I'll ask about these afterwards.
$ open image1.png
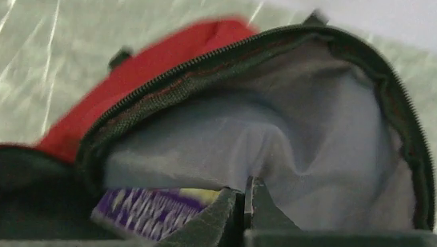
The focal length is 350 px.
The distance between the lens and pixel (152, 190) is 5.8 inches.
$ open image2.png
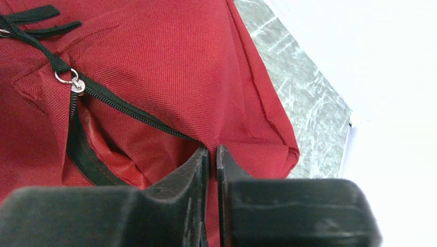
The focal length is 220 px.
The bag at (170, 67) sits 6.1 inches from the camera.
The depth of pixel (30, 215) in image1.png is 6.4 inches.
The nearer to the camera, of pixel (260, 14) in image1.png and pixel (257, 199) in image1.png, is pixel (257, 199) in image1.png.
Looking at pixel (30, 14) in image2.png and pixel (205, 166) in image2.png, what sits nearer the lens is pixel (205, 166) in image2.png.
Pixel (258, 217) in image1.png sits 3.6 inches from the camera.
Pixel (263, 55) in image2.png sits 16.6 inches from the camera.
